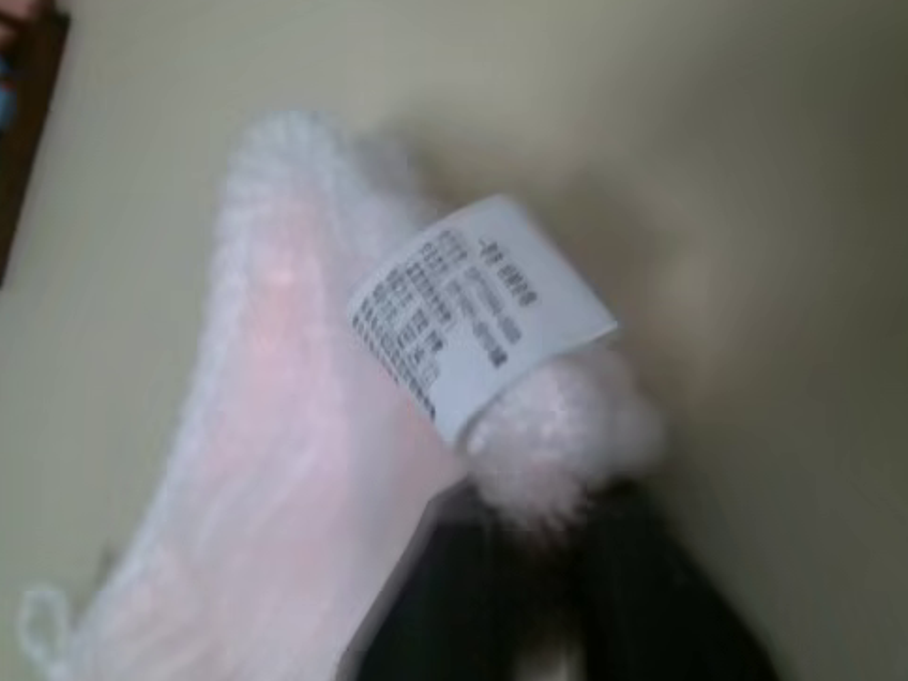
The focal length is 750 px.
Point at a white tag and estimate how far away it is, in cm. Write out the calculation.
Location: (477, 301)
Opposite edges: (394, 379), (555, 250)
Span in the image = √((555 - 394)² + (379 - 250)²) = 206 px
Physical span ≈ 2.4 cm
Depth = focal length × physical span / span in the image = 750 × 2.4 / 206 = 8.7 cm
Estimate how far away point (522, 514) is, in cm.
7.6
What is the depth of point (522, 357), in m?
0.079
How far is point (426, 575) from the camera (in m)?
0.068
